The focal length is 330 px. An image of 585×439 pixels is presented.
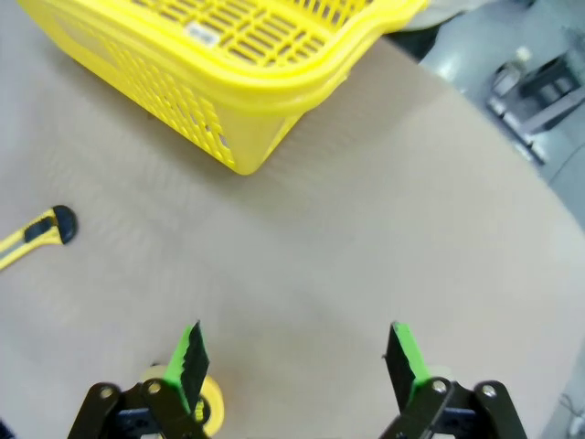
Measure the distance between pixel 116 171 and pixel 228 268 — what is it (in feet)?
0.438

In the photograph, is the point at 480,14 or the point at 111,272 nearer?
the point at 111,272

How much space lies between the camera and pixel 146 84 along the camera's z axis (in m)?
0.176

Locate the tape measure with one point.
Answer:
(206,402)

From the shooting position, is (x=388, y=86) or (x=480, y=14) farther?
(x=480, y=14)

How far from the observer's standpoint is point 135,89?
20.7cm

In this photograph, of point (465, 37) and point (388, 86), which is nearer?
point (388, 86)

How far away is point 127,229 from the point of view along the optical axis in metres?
0.256

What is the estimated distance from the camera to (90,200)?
25.5 cm

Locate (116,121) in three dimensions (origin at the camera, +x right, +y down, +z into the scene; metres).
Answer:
(-0.167, -0.100, 0.271)

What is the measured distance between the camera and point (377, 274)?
0.281 metres

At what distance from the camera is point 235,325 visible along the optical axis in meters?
0.257

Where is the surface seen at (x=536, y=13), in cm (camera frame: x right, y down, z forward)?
(222.3, -195.9, 194.2)

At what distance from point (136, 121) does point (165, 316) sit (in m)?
0.178

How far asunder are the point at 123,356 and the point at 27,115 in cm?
26.9

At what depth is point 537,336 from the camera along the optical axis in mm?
298

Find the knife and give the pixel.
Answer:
(37, 236)

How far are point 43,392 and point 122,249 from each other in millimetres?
167

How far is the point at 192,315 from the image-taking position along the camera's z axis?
0.253 metres
